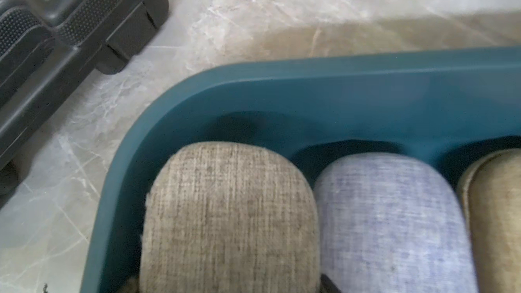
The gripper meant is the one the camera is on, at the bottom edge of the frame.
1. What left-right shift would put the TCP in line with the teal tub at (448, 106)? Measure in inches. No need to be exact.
Estimate: 3in to the right.
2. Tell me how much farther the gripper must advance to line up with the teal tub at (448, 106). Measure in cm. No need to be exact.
The teal tub at (448, 106) is 3cm ahead.
